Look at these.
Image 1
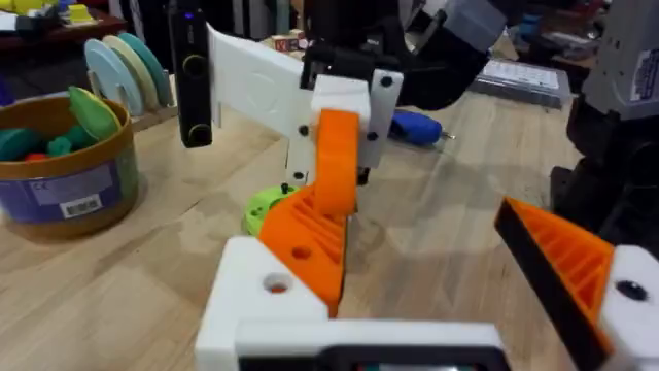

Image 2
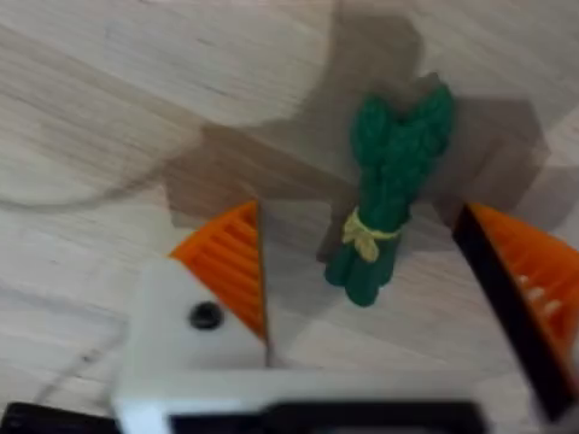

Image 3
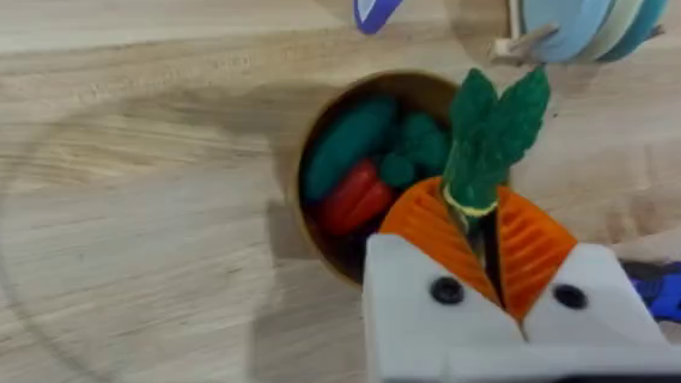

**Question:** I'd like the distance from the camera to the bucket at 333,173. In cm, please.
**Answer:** 27.1

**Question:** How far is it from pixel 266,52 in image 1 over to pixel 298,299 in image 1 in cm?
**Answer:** 22.5

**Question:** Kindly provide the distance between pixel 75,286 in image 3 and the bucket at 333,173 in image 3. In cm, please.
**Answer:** 19.5

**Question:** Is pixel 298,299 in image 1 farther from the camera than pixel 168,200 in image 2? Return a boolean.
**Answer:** False

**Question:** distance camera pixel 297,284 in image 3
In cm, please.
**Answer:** 33.9

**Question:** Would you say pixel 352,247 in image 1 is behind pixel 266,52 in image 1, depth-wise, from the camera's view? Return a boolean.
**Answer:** True

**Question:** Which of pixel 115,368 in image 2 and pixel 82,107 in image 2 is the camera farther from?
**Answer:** pixel 115,368 in image 2

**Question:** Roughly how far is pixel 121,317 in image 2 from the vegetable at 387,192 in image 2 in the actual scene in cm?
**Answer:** 15.6

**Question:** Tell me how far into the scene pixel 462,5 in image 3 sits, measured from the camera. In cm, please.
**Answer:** 40.3

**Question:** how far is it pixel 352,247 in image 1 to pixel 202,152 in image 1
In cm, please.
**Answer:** 26.7

